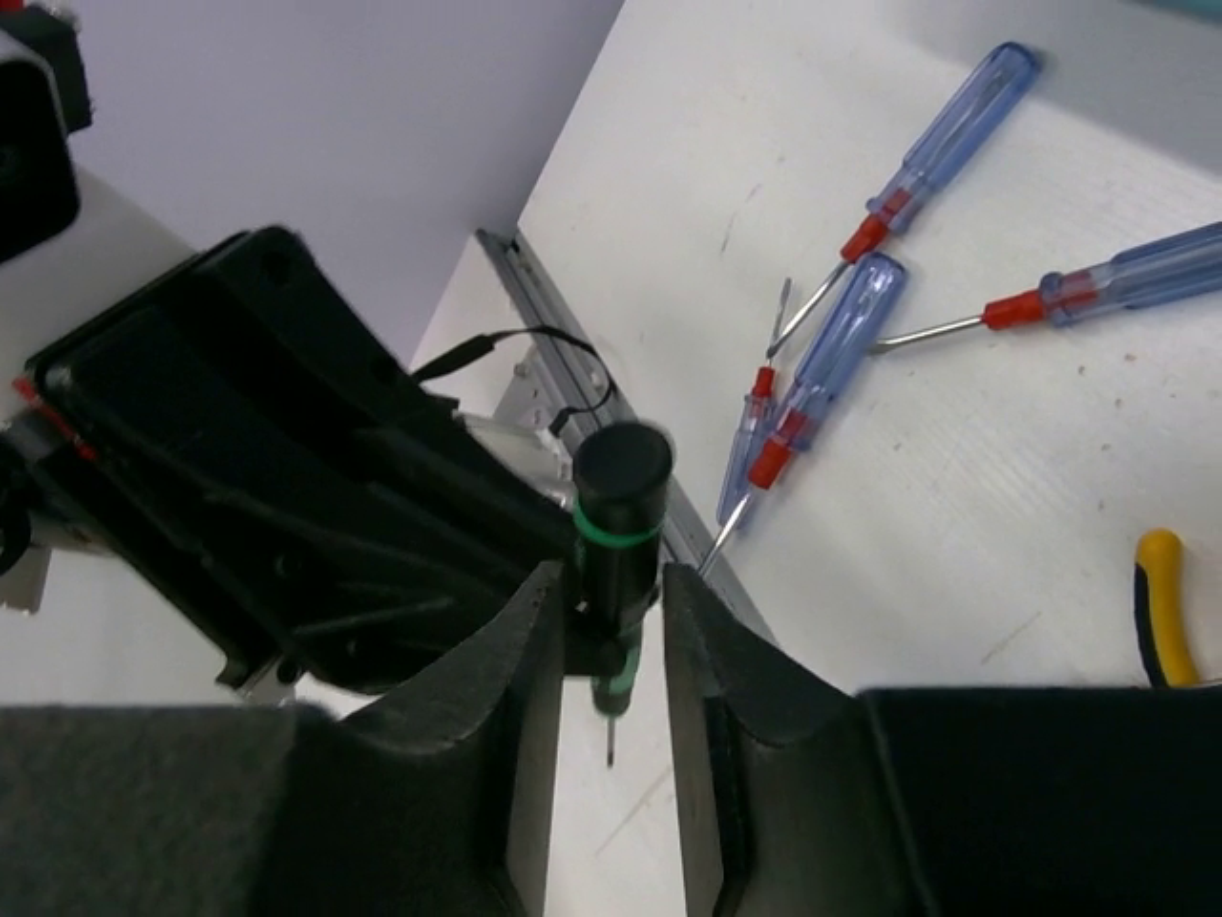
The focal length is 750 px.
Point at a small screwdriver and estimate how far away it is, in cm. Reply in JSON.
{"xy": [1173, 268], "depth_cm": 23.6}
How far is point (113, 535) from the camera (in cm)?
15.9
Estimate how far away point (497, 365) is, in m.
0.612
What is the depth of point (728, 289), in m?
0.424
